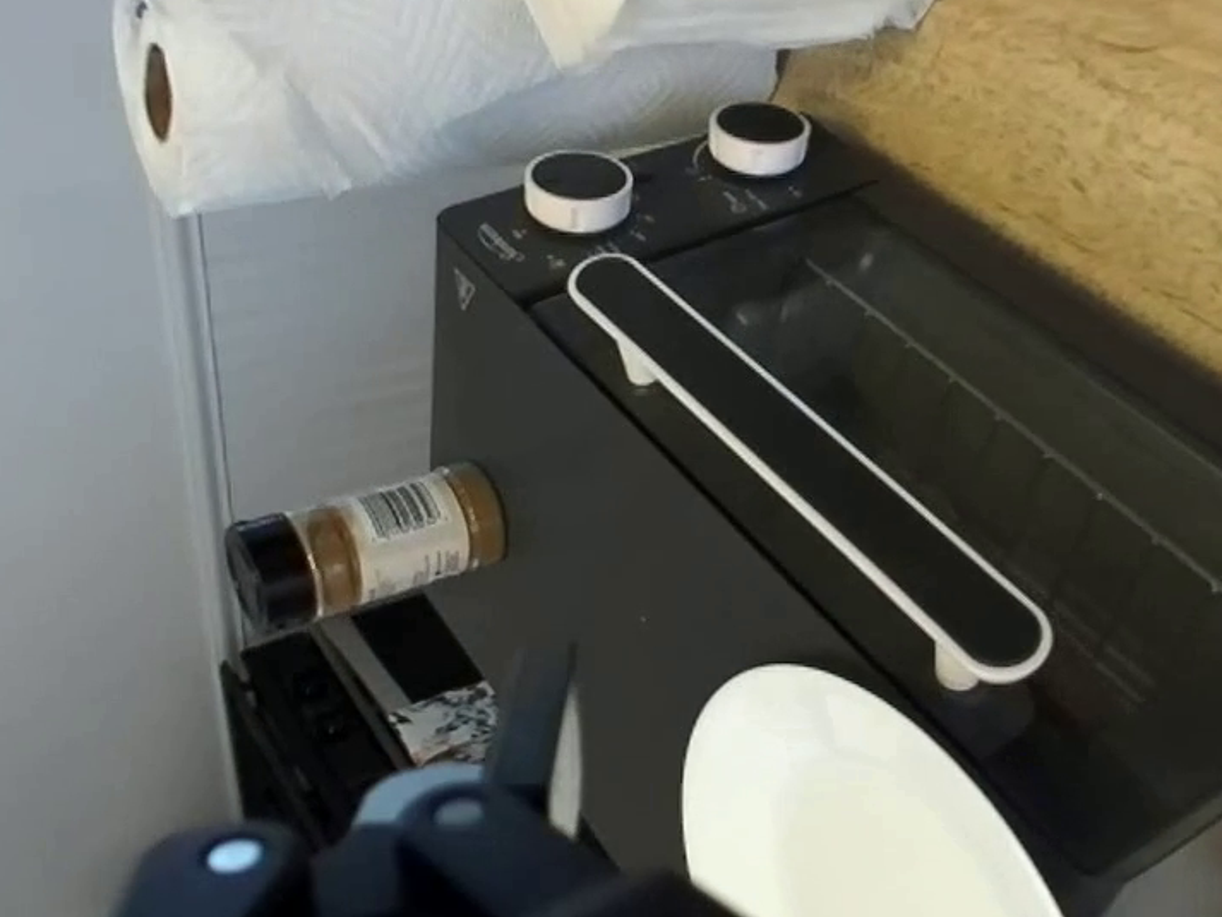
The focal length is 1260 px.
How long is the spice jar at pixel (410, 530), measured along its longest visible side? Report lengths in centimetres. close to 10.5 cm
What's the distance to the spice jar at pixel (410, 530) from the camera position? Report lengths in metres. 0.483 m from the camera.
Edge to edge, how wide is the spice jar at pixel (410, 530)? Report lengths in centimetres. Approximately 4.3 cm.
